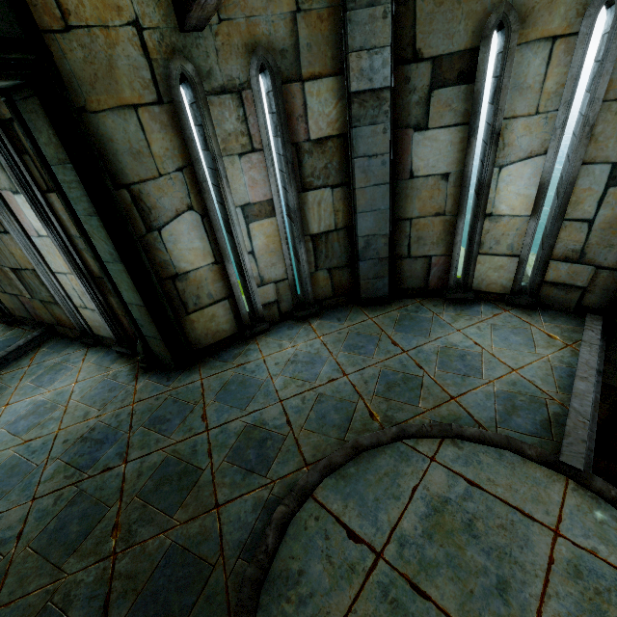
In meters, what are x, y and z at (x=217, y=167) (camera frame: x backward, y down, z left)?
(-3.86, -1.77, 1.14)

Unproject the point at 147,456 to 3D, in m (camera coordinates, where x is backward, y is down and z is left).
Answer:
(-3.57, 1.71, 1.86)

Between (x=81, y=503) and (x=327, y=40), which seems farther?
(x=327, y=40)

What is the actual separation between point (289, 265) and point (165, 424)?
2.81m

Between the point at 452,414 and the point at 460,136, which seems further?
the point at 460,136

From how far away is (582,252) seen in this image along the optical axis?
4.12 m

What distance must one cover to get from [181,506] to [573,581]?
328 centimetres

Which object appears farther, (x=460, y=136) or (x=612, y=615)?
(x=460, y=136)

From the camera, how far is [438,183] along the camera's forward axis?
4.36 meters

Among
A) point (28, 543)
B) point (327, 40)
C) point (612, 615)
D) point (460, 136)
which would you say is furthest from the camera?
point (460, 136)

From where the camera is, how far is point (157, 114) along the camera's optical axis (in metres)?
3.35

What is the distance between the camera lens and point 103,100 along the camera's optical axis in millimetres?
3059

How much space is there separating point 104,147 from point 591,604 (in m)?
5.62

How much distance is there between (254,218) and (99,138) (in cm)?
189

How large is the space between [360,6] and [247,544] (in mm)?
5454

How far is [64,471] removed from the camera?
355 cm

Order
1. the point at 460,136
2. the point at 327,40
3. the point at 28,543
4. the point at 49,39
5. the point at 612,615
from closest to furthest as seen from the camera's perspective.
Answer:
the point at 612,615 → the point at 49,39 → the point at 28,543 → the point at 327,40 → the point at 460,136

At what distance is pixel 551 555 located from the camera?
7.79 feet

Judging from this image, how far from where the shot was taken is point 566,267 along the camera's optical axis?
4.32 m

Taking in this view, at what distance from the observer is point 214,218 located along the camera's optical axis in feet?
13.4

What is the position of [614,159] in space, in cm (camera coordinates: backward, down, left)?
(-352, -170, -349)

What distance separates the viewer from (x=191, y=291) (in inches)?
171

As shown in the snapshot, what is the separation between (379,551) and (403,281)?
385 centimetres
